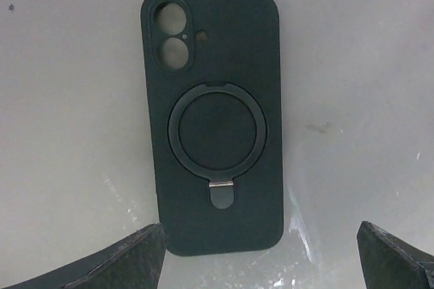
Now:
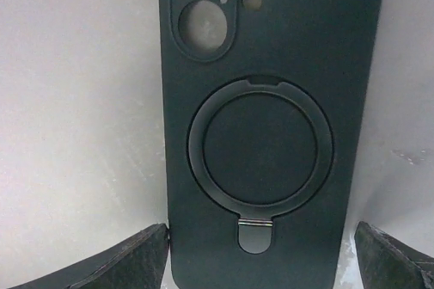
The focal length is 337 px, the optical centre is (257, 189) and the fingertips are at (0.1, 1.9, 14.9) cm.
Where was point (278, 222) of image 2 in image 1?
[237, 181]
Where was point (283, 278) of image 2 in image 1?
[245, 227]
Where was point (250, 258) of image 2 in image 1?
[220, 213]
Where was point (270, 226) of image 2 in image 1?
[232, 185]
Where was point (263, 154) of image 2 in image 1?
[220, 133]
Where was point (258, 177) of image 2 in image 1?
[218, 150]
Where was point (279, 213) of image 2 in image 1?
[237, 174]
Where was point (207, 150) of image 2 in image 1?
[182, 136]
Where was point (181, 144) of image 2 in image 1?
[164, 134]
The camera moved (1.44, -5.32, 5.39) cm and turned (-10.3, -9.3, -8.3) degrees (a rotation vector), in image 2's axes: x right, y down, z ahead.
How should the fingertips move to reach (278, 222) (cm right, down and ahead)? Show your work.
In image 1: (237, 181)
Lens distortion: small
Without the rotation = (237, 181) rotated by (10.3, 9.3, 8.3) degrees = (298, 121)
Parallax in y = 121 − 222 = -101 px
Pixels from centre = 121 − 189 = -68 px
Depth = (focal length × move down − pixels from centre × move ahead) ÷ parallax = (337 × (-5.32) − (-68) × 5.39) ÷ (-101) = (-1792.84 − (-366.52)) ÷ (-101) = -1426.32 ÷ (-101) = 14.1 cm
Right of the camera = (x − centre x) × depth ÷ focal length = (278 − 257) × 14.1 ÷ 337 = 0.9 cm
Down from the camera = (y − centre y) × depth ÷ focal length = (222 − 189) × 14.1 ÷ 337 = 1.4 cm
From the fingertips = (right, down, depth) − fingertips = (0.9, 1.4, 14.1) − (0.1, 1.9, 14.9) = (0.8, -0.5, -0.8) cm
Between the fingers? yes
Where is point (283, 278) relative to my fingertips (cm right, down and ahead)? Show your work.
In image 1: (245, 227)
Lens distortion: small
Without the rotation = (245, 227) rotated by (10.3, 9.3, 8.3) degrees = (299, 168)
Parallax in y = 168 − 278 = -110 px
Pixels from centre = 168 − 189 = -21 px
Depth = (focal length × move down − pixels from centre × move ahead) ÷ parallax = (337 × (-5.32) − (-21) × 5.39) ÷ (-110) = (-1792.84 − (-113.19)) ÷ (-110) = -1679.65 ÷ (-110) = 15.3 cm
Right of the camera = (x − centre x) × depth ÷ focal length = (283 − 257) × 15.3 ÷ 337 = 1.2 cm
Down from the camera = (y − centre y) × depth ÷ focal length = (278 − 189) × 15.3 ÷ 337 = 4.0 cm
From the fingertips = (right, down, depth) − fingertips = (1.2, 4.0, 15.3) − (0.1, 1.9, 14.9) = (1.1, 2.1, 0.4) cm
Between the fingers? maybe
